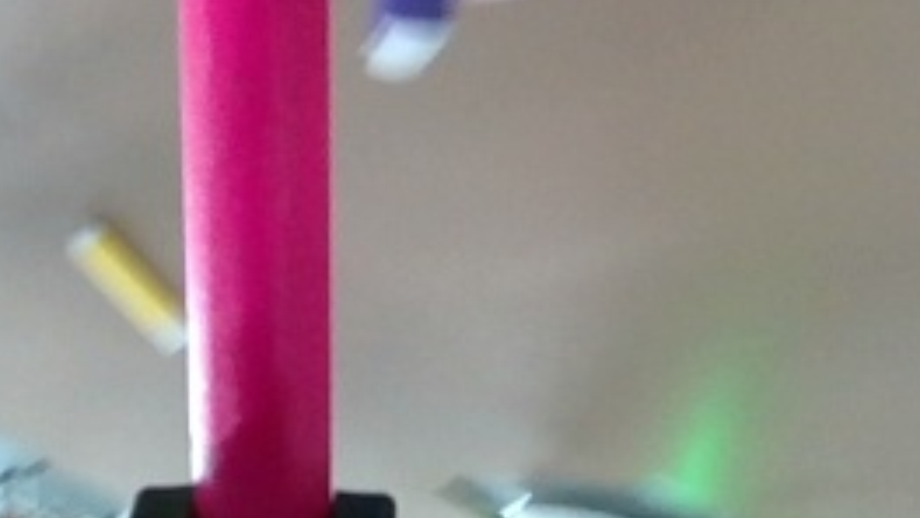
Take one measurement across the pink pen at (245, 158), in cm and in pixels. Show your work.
Physical size ≈ 1.4 cm
Edge pixels: (185, 159), (325, 158)
Size in pixels = √((325 − 185)² + (159 − 158)²) = 140 px
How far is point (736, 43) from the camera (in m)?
0.413
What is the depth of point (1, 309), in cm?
92.9
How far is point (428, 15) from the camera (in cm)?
24.7
